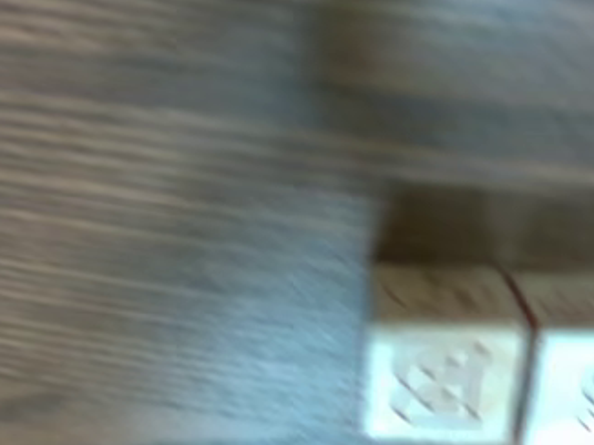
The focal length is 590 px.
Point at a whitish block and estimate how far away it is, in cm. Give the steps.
Location: (449, 331)
Opposite edges: (368, 348), (524, 360)
Apparent span = √((524 - 368)² + (360 - 348)²) = 156 px
Actual span ≈ 3.0 cm
Depth = focal length · actual span / apparent span = 590 · 3.0 / 156 = 11.3 cm
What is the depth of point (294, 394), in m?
0.16
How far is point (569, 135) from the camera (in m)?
0.12
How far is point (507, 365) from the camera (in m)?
0.11
